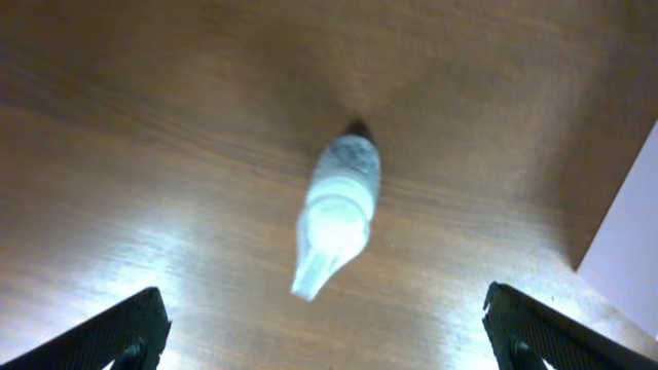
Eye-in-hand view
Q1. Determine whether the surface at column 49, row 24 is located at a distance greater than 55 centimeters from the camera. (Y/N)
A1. N.

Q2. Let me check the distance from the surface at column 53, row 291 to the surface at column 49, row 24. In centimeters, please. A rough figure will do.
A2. About 30 centimeters.

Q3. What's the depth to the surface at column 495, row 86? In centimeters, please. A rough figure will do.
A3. About 29 centimeters.

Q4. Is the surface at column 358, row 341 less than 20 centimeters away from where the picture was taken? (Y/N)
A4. N.

